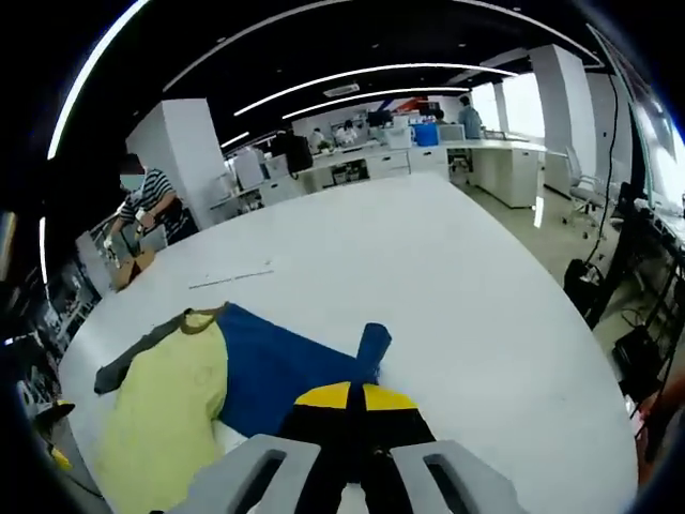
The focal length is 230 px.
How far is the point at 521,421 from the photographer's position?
11.6cm

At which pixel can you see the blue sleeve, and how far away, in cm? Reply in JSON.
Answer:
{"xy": [284, 369], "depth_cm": 22.5}

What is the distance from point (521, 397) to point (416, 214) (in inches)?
17.08

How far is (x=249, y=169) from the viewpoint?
6.857 ft

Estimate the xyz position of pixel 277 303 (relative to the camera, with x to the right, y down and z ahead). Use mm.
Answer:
(-115, 41, 340)

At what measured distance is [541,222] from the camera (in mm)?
1743

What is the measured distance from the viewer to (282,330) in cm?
28.1

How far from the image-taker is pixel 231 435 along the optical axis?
0.17 m

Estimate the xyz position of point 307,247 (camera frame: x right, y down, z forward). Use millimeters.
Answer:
(-93, -62, 476)

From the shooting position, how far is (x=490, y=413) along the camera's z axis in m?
0.14

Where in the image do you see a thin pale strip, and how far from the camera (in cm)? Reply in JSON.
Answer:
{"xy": [231, 278], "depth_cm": 45.2}

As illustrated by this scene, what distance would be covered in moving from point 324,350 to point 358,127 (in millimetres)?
5852

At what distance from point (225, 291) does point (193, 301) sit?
0.326 ft

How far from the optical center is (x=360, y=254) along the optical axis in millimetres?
401

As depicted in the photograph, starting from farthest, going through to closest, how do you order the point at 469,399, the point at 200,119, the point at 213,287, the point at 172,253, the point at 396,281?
the point at 200,119 → the point at 172,253 → the point at 213,287 → the point at 396,281 → the point at 469,399

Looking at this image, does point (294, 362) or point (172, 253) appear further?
point (172, 253)

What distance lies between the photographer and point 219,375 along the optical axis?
8.58 inches

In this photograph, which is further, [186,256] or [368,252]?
[186,256]

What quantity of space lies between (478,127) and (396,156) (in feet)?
7.16
